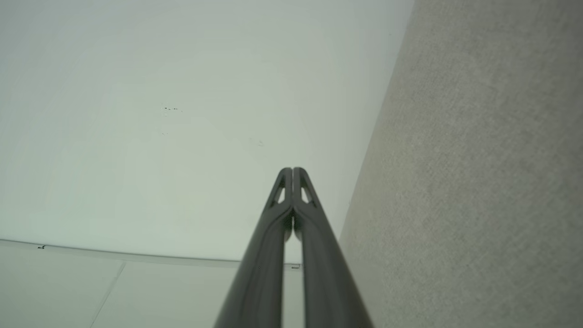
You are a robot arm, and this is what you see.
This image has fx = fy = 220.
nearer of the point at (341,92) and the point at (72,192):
the point at (341,92)
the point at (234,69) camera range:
552 mm
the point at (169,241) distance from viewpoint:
927 mm
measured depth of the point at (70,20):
512 mm
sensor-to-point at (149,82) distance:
588 mm
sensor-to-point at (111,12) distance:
499 mm
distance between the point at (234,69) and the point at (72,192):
786 mm
